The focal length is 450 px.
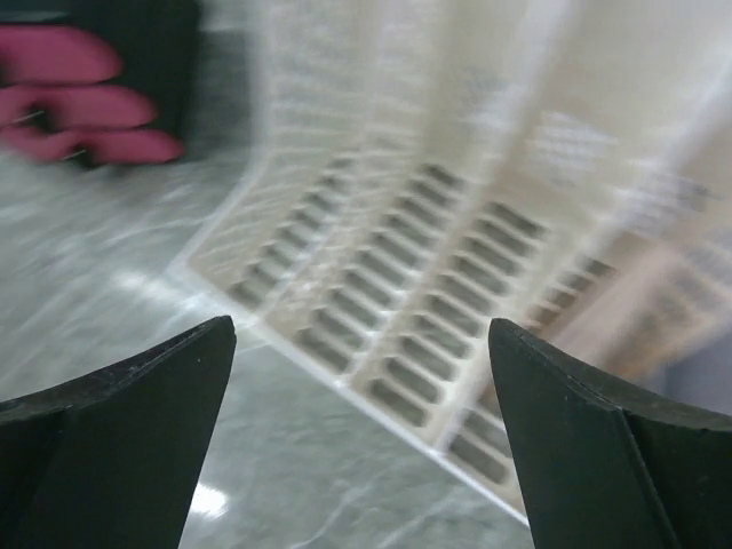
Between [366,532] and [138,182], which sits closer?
[366,532]

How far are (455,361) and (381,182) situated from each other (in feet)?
0.640

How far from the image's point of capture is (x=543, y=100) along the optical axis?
12.89 inches

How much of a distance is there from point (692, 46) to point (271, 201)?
326 mm

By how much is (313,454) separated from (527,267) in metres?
0.261

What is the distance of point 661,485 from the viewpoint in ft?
0.194

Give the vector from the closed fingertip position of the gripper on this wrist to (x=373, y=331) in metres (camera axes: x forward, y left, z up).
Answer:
(0.267, -0.004, -0.036)

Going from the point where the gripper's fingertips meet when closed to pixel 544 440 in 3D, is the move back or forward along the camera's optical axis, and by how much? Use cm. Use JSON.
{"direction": "back", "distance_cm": 5.0}

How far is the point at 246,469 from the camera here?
15.09 inches

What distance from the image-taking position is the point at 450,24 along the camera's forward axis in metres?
0.317

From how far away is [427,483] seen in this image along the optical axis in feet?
1.239

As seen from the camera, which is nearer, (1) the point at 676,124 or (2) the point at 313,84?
(1) the point at 676,124

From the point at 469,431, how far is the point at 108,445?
348mm

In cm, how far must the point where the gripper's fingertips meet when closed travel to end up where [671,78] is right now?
24.6

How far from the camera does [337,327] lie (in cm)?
41.9

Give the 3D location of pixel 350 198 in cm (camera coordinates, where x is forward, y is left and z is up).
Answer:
(45.9, 2.5, 7.5)

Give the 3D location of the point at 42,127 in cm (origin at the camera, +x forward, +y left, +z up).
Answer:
(38.7, 28.9, 12.6)

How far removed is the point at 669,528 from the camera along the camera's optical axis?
6.2 cm

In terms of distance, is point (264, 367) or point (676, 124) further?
point (264, 367)

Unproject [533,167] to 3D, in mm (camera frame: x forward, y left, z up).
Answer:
(396, -141, 93)

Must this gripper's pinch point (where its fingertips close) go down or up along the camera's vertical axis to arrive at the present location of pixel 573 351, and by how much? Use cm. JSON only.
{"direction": "down", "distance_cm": 2.3}

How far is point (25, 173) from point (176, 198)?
0.571ft

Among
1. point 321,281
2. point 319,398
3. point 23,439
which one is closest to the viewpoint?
point 23,439

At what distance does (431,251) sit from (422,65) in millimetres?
166

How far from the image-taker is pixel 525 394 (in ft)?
0.369

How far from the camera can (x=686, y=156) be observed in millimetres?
295

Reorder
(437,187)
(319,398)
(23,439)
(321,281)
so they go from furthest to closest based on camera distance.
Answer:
1. (437,187)
2. (321,281)
3. (319,398)
4. (23,439)
